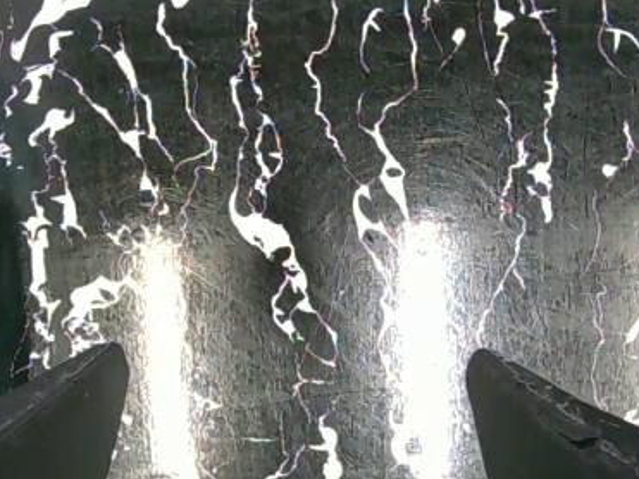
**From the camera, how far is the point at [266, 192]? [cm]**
It's 29.8 centimetres away.

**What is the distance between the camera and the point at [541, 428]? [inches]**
Looks like 4.1 inches.

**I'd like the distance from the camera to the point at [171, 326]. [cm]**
Roughly 29.8 centimetres from the viewpoint.

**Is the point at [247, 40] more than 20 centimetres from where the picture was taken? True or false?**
true

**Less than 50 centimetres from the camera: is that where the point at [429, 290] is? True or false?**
true

